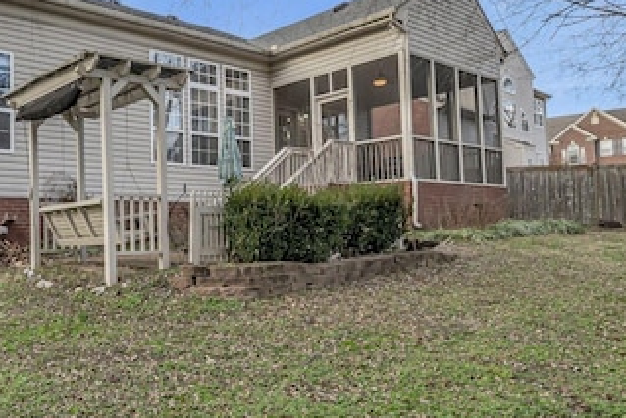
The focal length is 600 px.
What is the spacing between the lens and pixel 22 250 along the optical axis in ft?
30.5

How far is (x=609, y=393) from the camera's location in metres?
3.66

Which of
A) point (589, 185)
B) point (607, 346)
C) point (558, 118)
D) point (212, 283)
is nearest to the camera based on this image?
point (607, 346)

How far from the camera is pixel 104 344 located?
4338mm

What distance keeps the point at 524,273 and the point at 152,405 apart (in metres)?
5.47

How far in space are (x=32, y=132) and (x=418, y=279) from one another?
537 cm

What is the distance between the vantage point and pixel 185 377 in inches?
146

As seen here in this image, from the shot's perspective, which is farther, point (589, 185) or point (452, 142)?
point (589, 185)

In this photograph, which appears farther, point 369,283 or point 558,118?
point 558,118

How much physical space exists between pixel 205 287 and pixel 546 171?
13.8 m

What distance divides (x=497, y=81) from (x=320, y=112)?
457 cm

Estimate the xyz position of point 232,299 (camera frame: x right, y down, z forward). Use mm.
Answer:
(-804, 879, 5787)

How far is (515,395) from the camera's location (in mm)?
3573

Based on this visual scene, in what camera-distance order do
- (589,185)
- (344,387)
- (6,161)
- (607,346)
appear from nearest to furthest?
1. (344,387)
2. (607,346)
3. (6,161)
4. (589,185)

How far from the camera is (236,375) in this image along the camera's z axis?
378 cm

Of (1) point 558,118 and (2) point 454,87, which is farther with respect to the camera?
(1) point 558,118

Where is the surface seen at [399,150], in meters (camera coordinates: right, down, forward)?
(1.72, -1.24, 13.06)

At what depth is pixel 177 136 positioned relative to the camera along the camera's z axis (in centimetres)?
1202

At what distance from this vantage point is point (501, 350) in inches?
175

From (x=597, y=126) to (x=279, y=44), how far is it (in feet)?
125

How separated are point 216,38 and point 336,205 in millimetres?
7433

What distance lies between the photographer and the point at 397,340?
183 inches

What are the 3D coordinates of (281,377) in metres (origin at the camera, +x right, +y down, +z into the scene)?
(-0.21, 1.05, 3.77)
